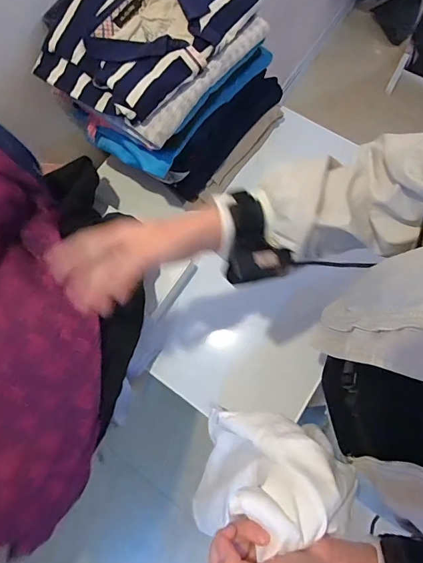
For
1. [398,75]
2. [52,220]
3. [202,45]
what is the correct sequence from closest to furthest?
1. [202,45]
2. [52,220]
3. [398,75]

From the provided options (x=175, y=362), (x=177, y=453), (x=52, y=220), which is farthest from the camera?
(x=177, y=453)

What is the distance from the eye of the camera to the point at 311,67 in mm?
1726

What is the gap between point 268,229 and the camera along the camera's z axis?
16.19 inches

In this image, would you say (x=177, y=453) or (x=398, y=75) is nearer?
(x=177, y=453)

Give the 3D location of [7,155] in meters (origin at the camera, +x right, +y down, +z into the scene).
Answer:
(-0.267, -0.167, 0.519)

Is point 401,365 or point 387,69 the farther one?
point 387,69

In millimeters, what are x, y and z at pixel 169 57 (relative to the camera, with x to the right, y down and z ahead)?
(-58, -314, 528)

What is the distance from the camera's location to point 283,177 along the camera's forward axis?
397mm

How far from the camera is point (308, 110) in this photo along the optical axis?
1.837 metres

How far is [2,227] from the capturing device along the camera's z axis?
554 millimetres

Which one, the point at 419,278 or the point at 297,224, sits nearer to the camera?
the point at 419,278

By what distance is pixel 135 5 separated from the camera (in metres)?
0.544

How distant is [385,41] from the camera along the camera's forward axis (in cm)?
164.4

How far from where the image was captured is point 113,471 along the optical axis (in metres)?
1.331

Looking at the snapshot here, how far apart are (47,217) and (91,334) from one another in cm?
18.7

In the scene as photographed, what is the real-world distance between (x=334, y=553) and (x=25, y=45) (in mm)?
898

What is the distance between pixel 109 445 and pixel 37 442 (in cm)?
86.5

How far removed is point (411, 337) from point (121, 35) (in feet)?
1.791

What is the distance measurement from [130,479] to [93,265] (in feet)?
3.725

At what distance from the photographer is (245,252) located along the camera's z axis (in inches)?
15.62

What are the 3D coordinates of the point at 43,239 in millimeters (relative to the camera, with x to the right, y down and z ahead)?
(-244, -65, 589)

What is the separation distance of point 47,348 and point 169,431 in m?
0.968
